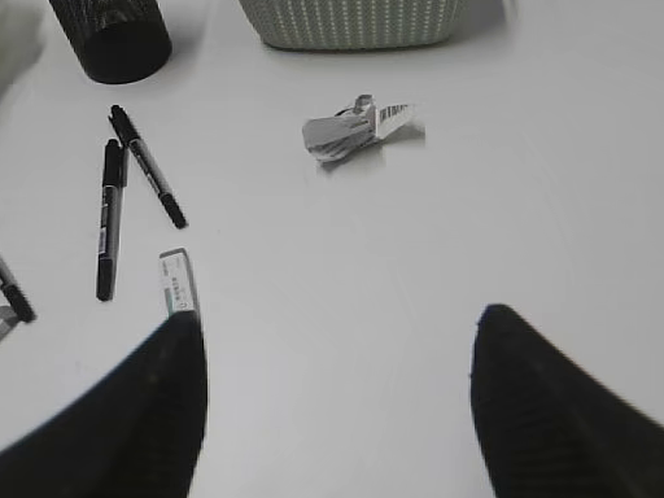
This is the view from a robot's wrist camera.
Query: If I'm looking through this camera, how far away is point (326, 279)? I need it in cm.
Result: about 38.5 centimeters
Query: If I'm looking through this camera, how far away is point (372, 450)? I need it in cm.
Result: about 32.5 centimeters
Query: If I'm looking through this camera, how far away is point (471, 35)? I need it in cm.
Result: about 50.5 centimeters
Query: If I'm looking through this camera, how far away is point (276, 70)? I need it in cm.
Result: about 50.3 centimeters
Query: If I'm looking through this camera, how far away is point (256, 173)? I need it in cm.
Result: about 44.2 centimeters
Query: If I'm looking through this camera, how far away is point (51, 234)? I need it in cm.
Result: about 42.7 centimeters
